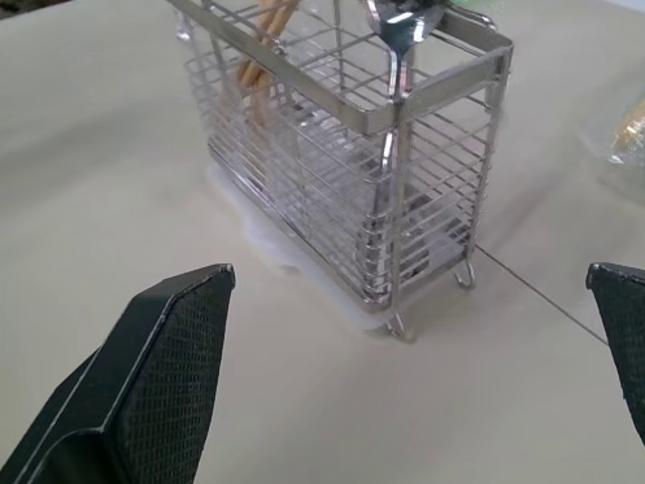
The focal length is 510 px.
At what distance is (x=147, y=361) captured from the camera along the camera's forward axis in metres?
0.065

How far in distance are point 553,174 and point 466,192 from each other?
11.5cm

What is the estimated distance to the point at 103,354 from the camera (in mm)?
66

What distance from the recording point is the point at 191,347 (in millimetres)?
78

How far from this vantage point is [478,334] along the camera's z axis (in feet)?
0.911

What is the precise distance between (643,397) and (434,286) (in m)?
0.215

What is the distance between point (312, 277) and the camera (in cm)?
30.6

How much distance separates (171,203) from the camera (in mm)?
372

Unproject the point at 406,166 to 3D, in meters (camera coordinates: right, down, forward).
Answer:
(0.036, -0.032, 0.220)

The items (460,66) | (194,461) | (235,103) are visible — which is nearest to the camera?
(194,461)

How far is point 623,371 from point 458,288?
0.705 ft

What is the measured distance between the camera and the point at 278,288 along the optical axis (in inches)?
12.19

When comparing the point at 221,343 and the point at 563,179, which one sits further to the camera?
the point at 563,179

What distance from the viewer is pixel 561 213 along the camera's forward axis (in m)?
0.345

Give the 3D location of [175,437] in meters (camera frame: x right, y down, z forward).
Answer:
(-0.020, 0.027, 0.071)

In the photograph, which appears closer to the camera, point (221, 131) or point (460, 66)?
point (460, 66)

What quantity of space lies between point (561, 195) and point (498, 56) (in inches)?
7.16

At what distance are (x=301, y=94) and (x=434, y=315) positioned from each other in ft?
0.484

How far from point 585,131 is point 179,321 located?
1.369 ft

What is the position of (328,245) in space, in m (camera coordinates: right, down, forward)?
(0.004, 0.002, 0.279)

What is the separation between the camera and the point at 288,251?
0.323 metres

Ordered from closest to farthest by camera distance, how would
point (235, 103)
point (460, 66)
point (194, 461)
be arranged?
point (194, 461)
point (460, 66)
point (235, 103)

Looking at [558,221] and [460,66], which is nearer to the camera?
[460,66]
